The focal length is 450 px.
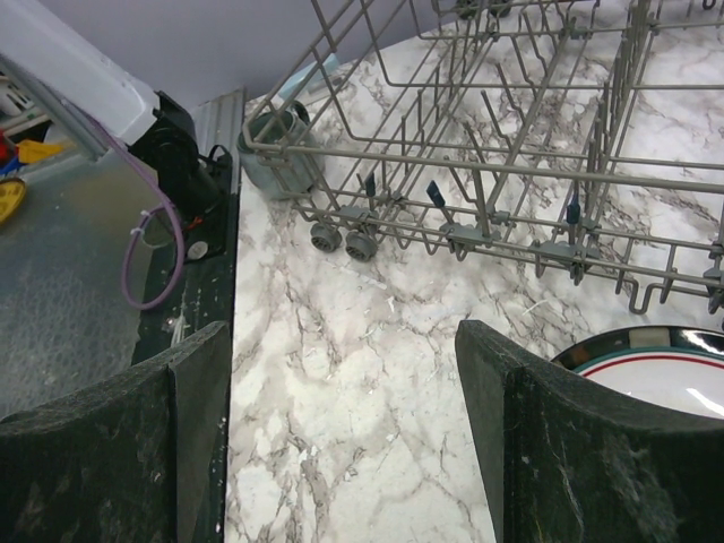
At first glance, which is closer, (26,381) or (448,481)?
(448,481)

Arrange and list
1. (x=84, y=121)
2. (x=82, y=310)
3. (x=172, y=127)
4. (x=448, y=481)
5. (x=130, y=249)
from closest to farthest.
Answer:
1. (x=448, y=481)
2. (x=172, y=127)
3. (x=82, y=310)
4. (x=130, y=249)
5. (x=84, y=121)

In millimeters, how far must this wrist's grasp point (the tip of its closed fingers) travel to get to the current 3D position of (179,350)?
54

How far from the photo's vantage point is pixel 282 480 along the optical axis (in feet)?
1.222

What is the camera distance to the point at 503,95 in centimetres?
56.5

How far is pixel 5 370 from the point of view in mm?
561

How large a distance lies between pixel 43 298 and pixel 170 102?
1.108 feet

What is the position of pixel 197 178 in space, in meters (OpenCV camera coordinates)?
(-0.213, -0.122, 0.566)

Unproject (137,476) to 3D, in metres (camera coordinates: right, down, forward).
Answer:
(-0.043, 0.039, 0.084)

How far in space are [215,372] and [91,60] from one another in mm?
458

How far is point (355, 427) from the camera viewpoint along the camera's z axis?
37.9 cm

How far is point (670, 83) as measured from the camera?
490 mm

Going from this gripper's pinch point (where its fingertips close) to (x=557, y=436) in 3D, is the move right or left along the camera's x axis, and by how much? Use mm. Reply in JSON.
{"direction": "right", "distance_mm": 40}

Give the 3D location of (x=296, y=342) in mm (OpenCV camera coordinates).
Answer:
(-67, 69, 448)

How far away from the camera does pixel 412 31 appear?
739 millimetres

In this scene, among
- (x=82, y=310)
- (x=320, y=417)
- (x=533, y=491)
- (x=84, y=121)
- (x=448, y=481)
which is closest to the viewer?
(x=533, y=491)

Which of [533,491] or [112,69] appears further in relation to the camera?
[112,69]

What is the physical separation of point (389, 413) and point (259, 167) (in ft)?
1.042

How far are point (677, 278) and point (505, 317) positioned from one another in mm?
136

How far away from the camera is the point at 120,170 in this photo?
762mm

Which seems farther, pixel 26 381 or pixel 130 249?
pixel 130 249

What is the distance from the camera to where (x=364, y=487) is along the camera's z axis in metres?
0.349

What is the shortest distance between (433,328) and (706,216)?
25.9 centimetres

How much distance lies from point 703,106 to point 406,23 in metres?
0.461

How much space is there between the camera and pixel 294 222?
55.1 cm

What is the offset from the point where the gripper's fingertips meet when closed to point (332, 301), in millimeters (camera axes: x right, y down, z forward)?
(-26, 11, 314)

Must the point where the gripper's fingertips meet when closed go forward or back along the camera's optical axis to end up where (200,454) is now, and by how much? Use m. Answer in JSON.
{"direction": "back", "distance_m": 0.032}
